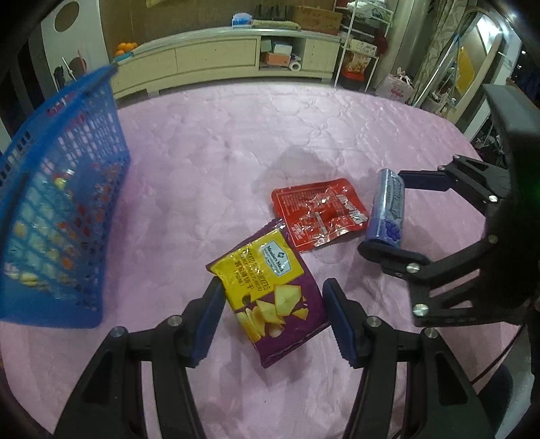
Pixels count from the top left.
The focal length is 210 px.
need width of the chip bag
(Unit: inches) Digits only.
1.7
